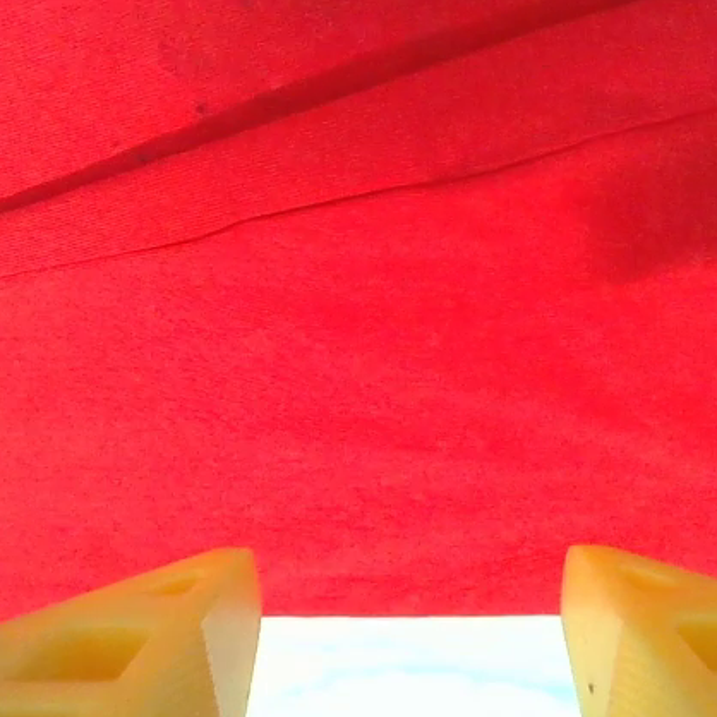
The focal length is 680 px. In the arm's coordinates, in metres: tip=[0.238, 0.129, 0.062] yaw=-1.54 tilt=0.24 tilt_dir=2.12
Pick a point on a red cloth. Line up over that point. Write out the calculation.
Red cloth: at (620, 299)
Going straight down, the gripper lands at: (460, 359)
Gap right in the picture ≈ 0.029 m
Gap up in the picture ≈ 0.017 m
Picture right, in the arm's axes = (cos(yaw), sin(yaw)) = (cos(-1.54), sin(-1.54)) = (0.031, -1.000)
Picture up, in the arm's axes = (-sin(yaw), cos(yaw)) = (1.000, 0.031)
Move = gap right × picture right + gap up × picture up = 0.029 × (0.031, -1.000) + 0.017 × (1.000, 0.031) = (0.018, -0.028) m
Target = tip + move = (0.238, 0.129) + (0.018, -0.028) = (0.256, 0.101) m
Distance to move = √(0.018² + (-0.028)²) = 0.033 m
Lined up before moving (within 0.02 m)? 0.033 ≥ 0.02, so no
